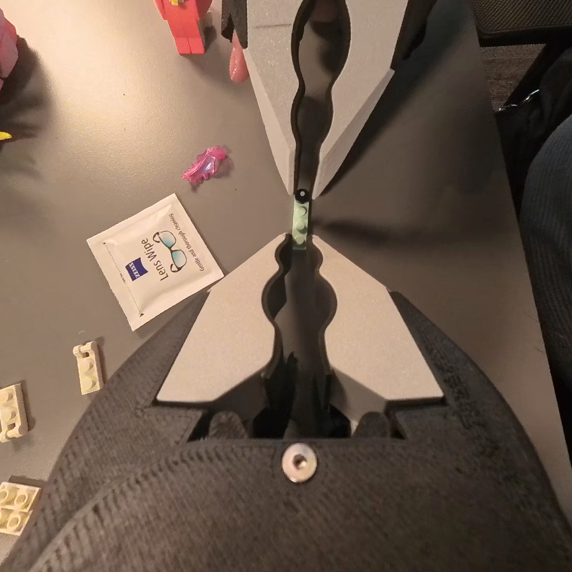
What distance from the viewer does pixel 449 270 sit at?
0.149 m

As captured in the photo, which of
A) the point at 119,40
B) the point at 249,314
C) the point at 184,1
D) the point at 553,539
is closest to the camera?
the point at 553,539

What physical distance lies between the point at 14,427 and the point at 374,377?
0.529ft

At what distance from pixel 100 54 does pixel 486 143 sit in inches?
9.42

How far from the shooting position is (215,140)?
16.2 centimetres

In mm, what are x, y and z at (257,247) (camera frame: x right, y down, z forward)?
(-14, -21, 153)

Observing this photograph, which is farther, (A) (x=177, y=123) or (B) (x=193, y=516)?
(A) (x=177, y=123)

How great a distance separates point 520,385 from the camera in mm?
140

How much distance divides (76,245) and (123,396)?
121 mm

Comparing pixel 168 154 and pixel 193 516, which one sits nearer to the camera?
pixel 193 516

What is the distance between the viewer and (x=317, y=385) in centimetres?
14.3

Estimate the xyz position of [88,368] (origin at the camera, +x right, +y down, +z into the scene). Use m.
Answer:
(-0.090, 0.037, 0.141)

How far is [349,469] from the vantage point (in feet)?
0.166

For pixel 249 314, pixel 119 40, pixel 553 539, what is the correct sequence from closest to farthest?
1. pixel 553 539
2. pixel 249 314
3. pixel 119 40

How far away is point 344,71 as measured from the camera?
0.363 feet

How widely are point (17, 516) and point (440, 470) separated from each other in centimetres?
17.2

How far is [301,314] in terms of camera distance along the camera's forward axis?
0.148m

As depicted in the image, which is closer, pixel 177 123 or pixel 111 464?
pixel 111 464

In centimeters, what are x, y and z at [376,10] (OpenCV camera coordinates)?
(3.5, -10.5, 10.0)

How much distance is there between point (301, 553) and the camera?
0.043 m

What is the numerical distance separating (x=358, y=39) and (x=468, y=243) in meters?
0.114

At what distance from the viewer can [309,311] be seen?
0.148 meters

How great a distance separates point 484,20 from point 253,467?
420 millimetres
